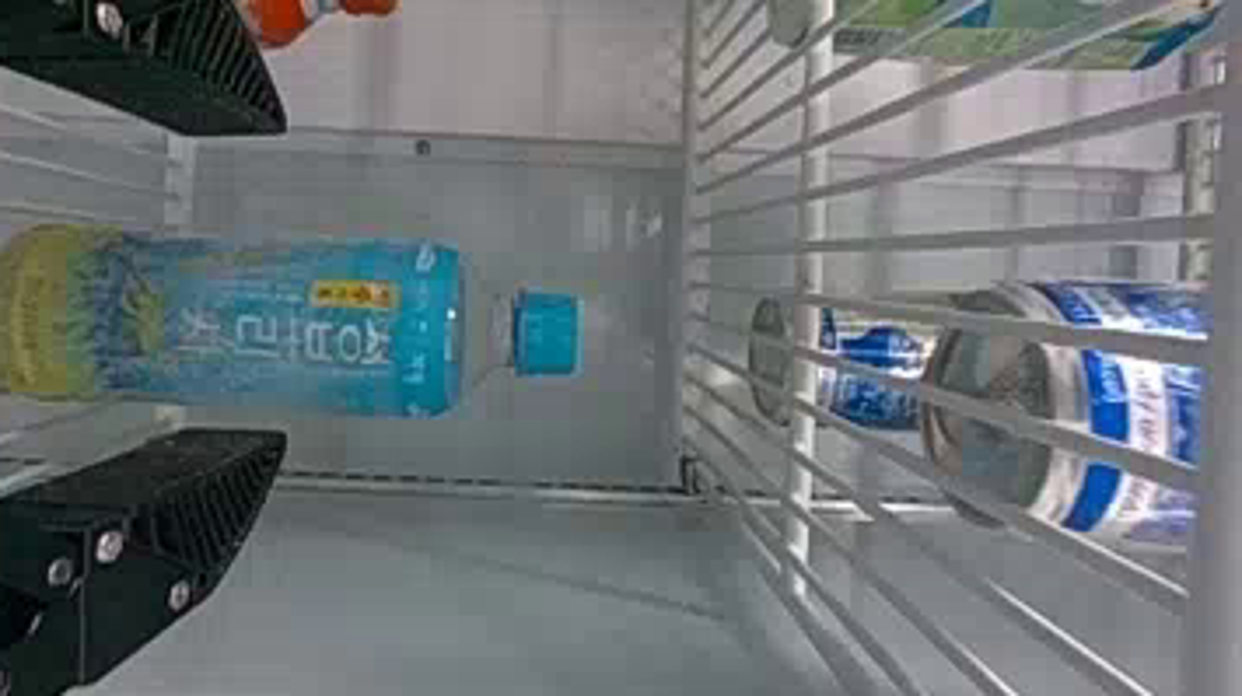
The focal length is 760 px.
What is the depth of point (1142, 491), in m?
0.131
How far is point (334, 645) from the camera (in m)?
0.233
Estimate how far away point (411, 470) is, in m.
0.417
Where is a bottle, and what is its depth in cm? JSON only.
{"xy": [330, 327], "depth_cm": 25.0}
